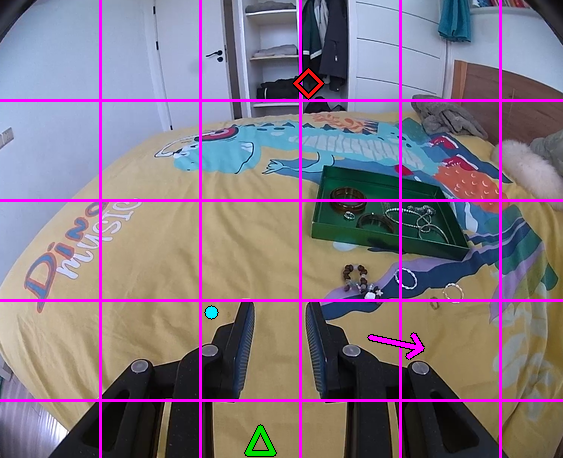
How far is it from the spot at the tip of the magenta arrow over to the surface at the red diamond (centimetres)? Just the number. 172.7
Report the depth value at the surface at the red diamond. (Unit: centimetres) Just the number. 145.1
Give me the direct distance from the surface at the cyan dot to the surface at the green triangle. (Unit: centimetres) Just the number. 17.9
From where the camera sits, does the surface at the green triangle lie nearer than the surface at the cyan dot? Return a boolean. true
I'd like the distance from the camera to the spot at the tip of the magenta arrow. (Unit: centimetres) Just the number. 23.0
